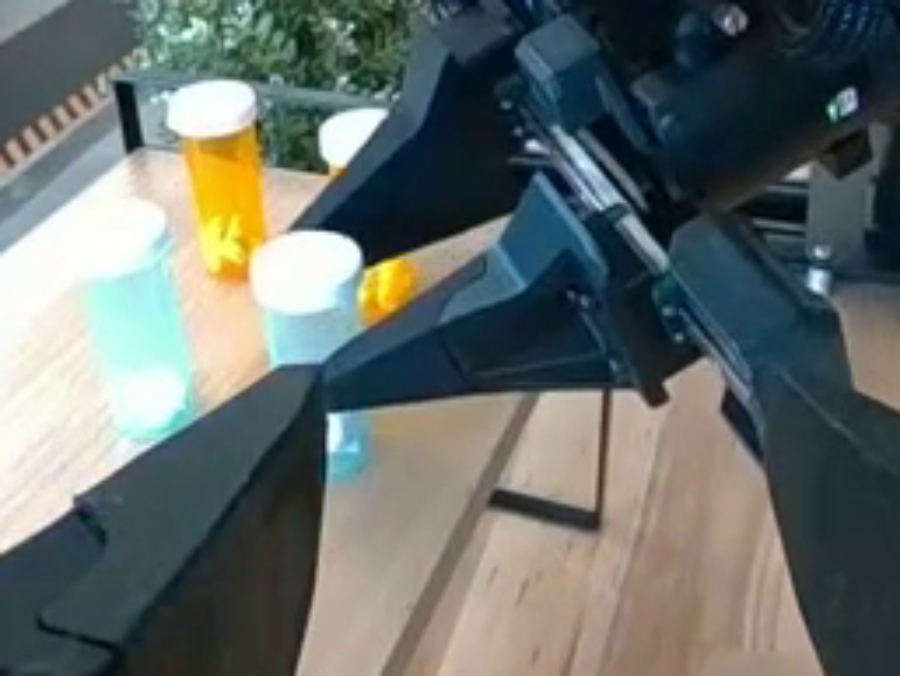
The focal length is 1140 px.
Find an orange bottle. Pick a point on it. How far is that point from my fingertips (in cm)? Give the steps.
Where the fingertips would meet: pixel (571, 424), depth ≈ 11.0 cm
Orange bottle: pixel (215, 176), depth ≈ 35.9 cm
Ahead = object depth - fingertip depth = 35.9 - 11.0 = 24.9 cm
Right of the fingertips ≈ -8.9 cm
Down from the fingertips ≈ -3.5 cm
Straight-line distance = sqrt(ahead^2 + right^2 + down^2) = sqrt(24.9^2 + (-8.9)^2 + (-3.5)^2) = 26.7 cm
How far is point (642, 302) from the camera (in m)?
0.251
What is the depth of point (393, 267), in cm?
35.7
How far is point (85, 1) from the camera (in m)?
3.502
